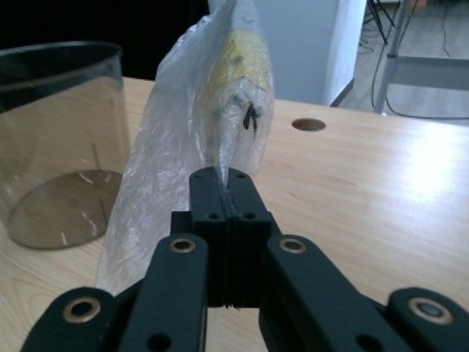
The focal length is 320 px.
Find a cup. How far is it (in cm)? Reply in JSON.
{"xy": [37, 138], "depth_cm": 23.8}
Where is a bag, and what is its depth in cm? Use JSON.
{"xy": [210, 132], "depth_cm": 13.7}
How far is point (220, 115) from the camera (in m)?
0.131
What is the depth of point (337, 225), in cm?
29.9
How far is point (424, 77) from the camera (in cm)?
154.1
